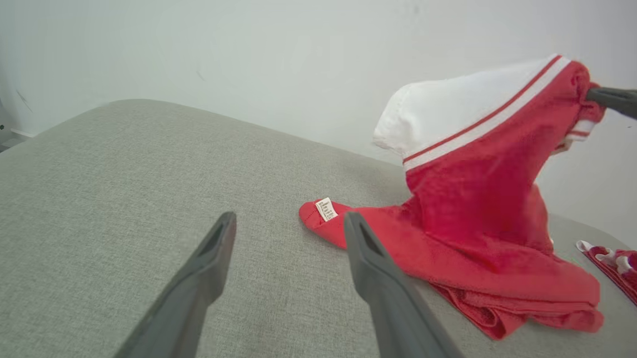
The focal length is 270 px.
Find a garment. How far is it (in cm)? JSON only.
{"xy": [473, 128], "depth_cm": 23.1}
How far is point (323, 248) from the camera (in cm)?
23.6
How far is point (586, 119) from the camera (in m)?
0.19
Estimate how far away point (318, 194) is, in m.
0.30
